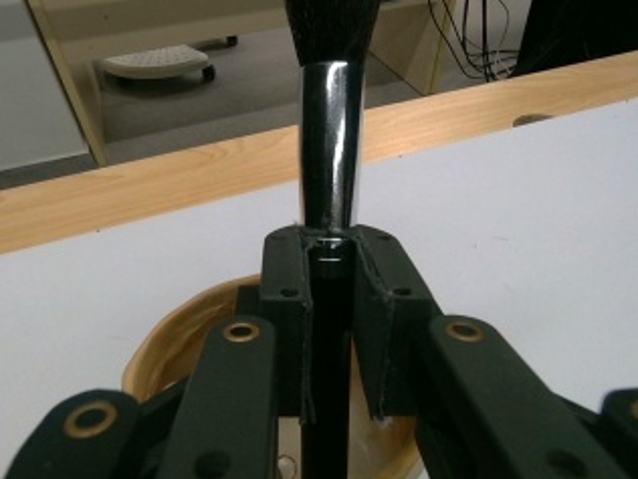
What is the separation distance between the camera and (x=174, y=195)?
30.7 centimetres

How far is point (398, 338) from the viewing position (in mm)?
74

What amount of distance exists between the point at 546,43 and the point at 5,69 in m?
1.46

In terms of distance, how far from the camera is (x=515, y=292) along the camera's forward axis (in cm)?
22.6

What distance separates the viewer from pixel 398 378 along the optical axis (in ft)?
0.25

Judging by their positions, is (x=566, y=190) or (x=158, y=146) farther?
(x=158, y=146)

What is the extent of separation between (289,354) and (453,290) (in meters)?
0.17

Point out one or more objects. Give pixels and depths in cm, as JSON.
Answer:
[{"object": "thick brush", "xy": [330, 148], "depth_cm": 8.3}]

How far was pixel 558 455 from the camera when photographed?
4.9 centimetres

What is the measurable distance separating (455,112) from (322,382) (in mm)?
346

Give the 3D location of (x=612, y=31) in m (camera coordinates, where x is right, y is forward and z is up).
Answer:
(0.789, 1.241, 0.561)

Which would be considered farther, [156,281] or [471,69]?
[471,69]

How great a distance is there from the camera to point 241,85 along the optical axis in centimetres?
168.9

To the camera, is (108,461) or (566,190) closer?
(108,461)

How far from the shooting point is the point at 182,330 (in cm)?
10.0

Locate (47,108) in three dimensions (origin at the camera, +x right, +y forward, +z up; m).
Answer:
(-0.740, 1.131, 0.358)

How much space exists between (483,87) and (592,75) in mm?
108

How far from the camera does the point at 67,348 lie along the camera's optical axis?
197 mm
